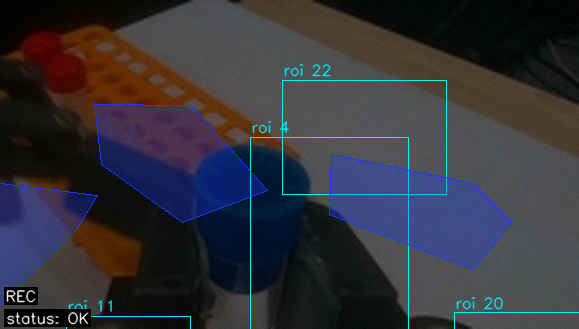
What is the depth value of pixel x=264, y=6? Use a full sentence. The estimated depth of pixel x=264, y=6 from the camera is 65.8cm.
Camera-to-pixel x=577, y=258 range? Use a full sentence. The scene depth at pixel x=577, y=258 is 35.1cm.
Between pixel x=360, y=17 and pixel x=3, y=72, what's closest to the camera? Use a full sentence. Of the two, pixel x=360, y=17 and pixel x=3, y=72, the one nearest the camera is pixel x=3, y=72.
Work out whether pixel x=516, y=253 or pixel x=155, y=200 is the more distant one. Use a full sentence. From the camera's viewpoint, the farther of pixel x=516, y=253 and pixel x=155, y=200 is pixel x=516, y=253.
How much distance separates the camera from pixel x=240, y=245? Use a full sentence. The distance from the camera to pixel x=240, y=245 is 7.2cm.
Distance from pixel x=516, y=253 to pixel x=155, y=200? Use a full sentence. distance from pixel x=155, y=200 to pixel x=516, y=253 is roughly 25.8cm
